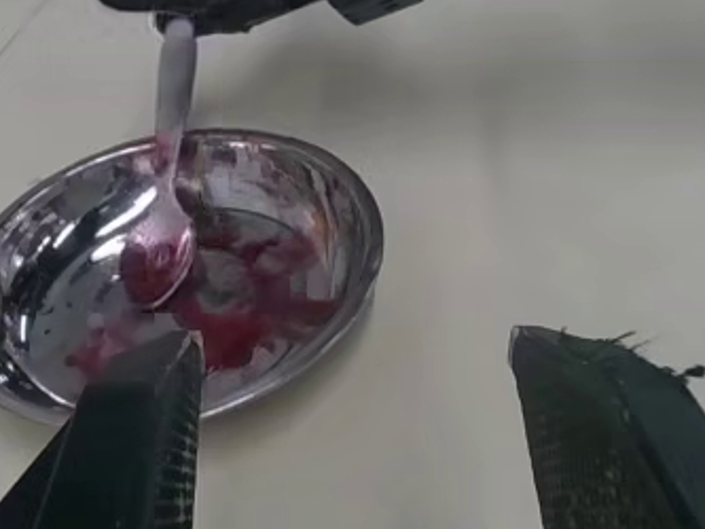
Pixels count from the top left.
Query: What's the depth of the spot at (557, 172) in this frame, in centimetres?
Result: 30.8 centimetres from the camera.
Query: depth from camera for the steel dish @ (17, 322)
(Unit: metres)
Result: Roughly 0.264 metres.
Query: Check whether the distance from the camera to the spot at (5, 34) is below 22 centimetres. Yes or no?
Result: No
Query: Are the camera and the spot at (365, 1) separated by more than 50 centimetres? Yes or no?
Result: No
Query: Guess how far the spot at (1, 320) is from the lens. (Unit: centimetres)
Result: Its depth is about 26.0 centimetres.
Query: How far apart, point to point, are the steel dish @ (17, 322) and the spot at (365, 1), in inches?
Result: Estimated: 6.2 inches.
